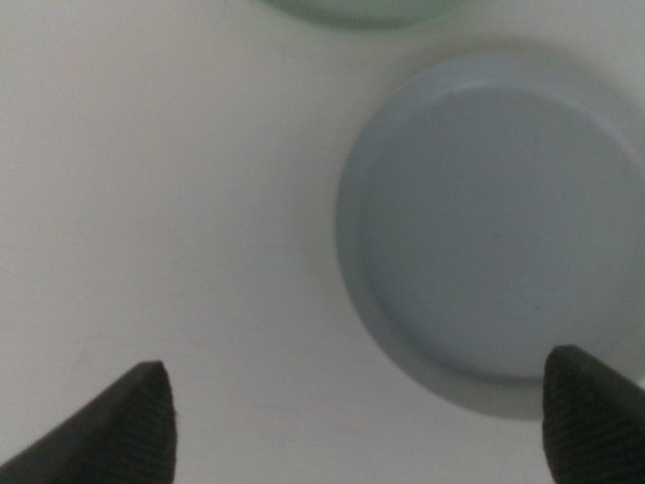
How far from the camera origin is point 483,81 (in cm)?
33.4

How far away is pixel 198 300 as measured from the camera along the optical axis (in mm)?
308

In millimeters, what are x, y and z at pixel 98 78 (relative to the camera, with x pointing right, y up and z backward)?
(-117, 86, -326)

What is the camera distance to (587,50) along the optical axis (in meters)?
0.343

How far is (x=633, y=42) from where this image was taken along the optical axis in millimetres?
347

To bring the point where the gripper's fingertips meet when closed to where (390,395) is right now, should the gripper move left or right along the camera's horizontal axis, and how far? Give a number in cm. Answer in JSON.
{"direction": "right", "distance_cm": 2.6}

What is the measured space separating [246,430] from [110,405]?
0.693ft

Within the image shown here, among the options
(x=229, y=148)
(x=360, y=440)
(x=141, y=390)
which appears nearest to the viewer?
(x=141, y=390)

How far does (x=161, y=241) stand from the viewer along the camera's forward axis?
0.312 metres

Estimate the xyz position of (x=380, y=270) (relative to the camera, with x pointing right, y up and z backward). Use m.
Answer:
(0.030, -0.015, -0.312)

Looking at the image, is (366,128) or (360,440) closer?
(360,440)

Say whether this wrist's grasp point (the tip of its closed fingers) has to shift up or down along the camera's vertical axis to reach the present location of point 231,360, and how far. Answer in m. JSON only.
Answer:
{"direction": "down", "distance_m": 0.028}

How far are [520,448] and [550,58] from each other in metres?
0.212

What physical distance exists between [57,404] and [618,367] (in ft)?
0.912

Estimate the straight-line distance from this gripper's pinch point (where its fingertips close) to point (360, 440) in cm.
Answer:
19.2

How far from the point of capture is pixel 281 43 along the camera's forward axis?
335 mm

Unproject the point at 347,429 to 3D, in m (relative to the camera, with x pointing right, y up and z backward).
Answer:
(0.012, -0.092, -0.300)

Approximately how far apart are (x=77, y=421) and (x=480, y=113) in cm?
28.4

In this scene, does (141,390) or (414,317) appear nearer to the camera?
(141,390)

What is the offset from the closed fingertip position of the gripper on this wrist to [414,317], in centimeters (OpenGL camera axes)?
(3.9, -0.8, -19.0)

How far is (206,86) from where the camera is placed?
0.328 m

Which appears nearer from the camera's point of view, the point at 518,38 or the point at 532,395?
the point at 532,395

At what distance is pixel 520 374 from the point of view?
0.306 m

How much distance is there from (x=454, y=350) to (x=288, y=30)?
19.4 centimetres

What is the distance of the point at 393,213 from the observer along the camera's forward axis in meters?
0.318

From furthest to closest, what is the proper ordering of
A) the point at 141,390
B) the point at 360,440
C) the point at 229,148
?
the point at 229,148 > the point at 360,440 > the point at 141,390

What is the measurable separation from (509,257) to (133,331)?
7.67 inches
